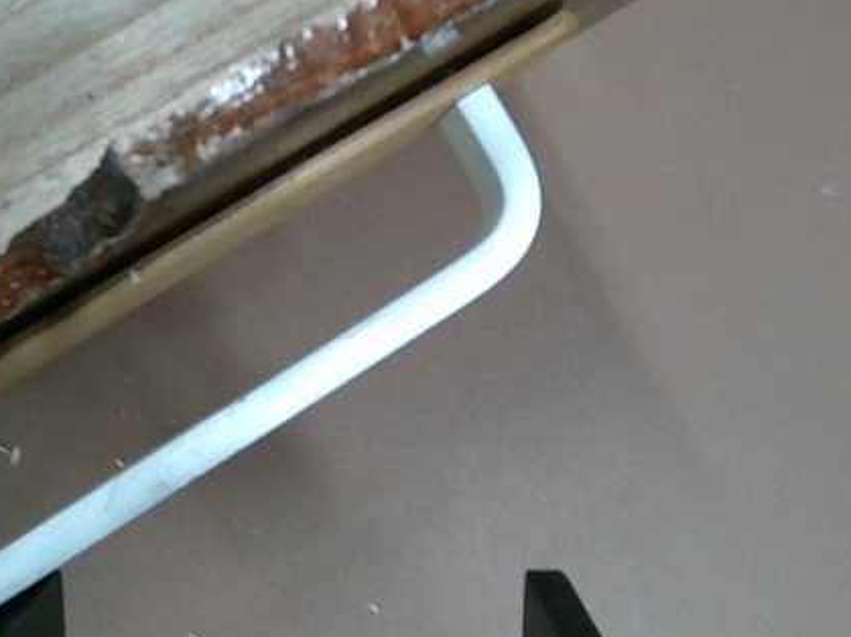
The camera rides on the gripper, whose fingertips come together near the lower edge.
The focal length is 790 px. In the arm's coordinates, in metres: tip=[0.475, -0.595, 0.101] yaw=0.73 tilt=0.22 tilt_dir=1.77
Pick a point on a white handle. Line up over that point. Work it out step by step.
White handle: pixel (482, 132)
Spot straight below the gripper: (277, 528)
Error right in the image ~ 0.035 m
Error up in the image ~ 0.093 m
Image right, in the arm's axes = (cos(yaw), sin(yaw)) = (cos(0.73), sin(0.73)) = (0.745, 0.667)
Image up, in the arm's axes = (-sin(yaw), cos(yaw)) = (-0.667, 0.745)
Move = error right * image right + error up * image up = 0.035 * (0.745, 0.667) + 0.093 * (-0.667, 0.745) = (-0.036, 0.093) m
Goal = tip + move = (0.475, -0.595) + (-0.036, 0.093) = (0.439, -0.502) m
Distance to move = sqrt((-0.036)**2 + 0.093**2) = 0.100 m
Already lined up (within 0.02 m)? 0.100 >= 0.02, so no
